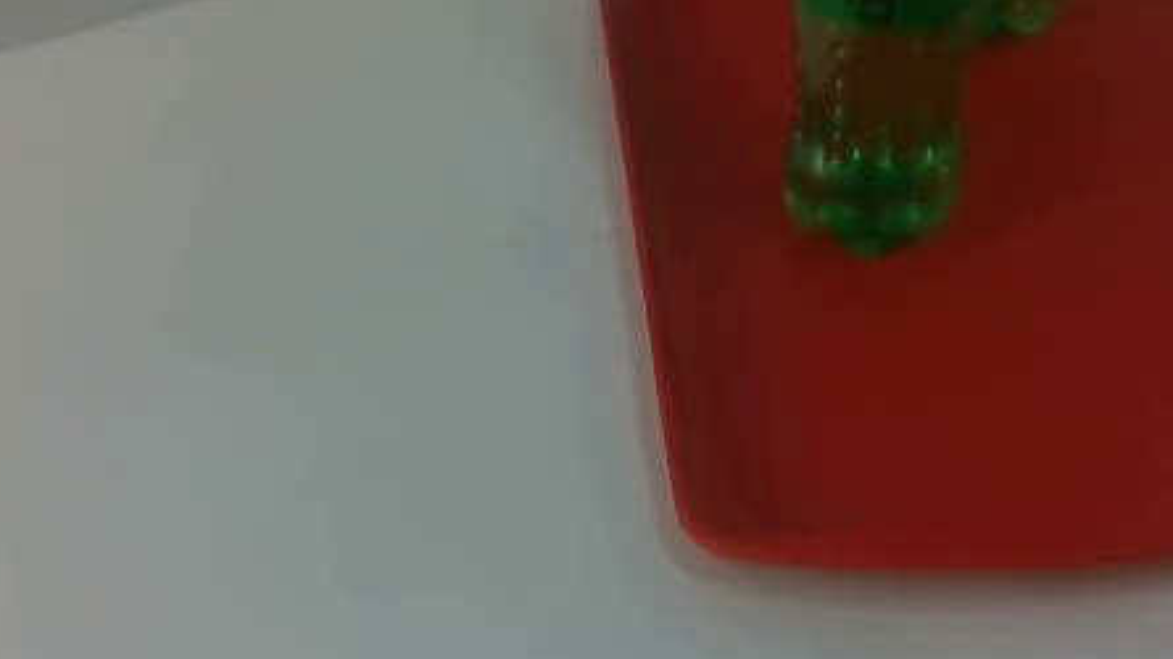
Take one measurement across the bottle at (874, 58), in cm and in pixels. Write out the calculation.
Actual span ≈ 5.5 cm
Endpoints: (798, 56), (967, 61)
Span in pixels = √((967 − 798)² + (61 − 56)²) = 169 px
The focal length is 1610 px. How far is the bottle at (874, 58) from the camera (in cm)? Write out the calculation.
Distance from the camera = focal length × actual span / span in pixels = 1610 × 5.5 / 169 = 52.4 cm
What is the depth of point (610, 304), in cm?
57.7
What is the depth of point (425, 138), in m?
0.647
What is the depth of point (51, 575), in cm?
51.4
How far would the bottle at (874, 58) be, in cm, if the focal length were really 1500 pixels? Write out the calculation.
Distance from the camera = focal length × actual span / span in pixels = 1500 × 5.5 / 169 = 48.8 cm
